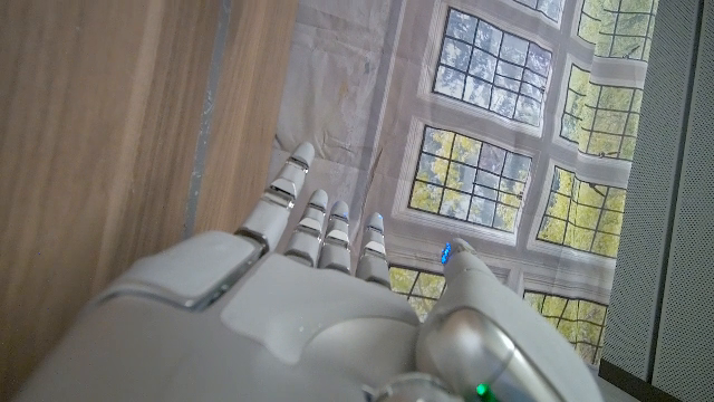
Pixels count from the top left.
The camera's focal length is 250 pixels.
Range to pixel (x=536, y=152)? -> From the lens, pixel (x=536, y=152) is about 22.5 inches away.
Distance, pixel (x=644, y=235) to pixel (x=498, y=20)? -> The estimated distance from pixel (x=498, y=20) to pixel (x=644, y=235) is 47.1 inches.
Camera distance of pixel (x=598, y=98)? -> In camera coordinates, pixel (x=598, y=98) has a depth of 25.1 inches.
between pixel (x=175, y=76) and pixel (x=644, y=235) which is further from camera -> Between pixel (x=175, y=76) and pixel (x=644, y=235), the one lying at greater depth is pixel (x=644, y=235).
